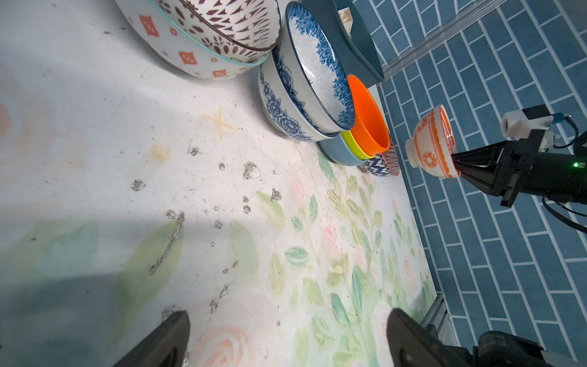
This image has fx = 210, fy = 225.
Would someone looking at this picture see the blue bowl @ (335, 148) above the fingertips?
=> Yes.
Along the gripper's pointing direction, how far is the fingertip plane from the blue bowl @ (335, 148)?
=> 225 millimetres along the approach axis.
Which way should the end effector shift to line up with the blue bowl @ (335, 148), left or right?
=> For the blue bowl @ (335, 148), it's right.
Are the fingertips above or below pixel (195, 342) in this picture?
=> In the picture, the fingertips are above pixel (195, 342).
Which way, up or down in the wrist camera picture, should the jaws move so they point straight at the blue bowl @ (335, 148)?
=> Head up to aim at the blue bowl @ (335, 148).
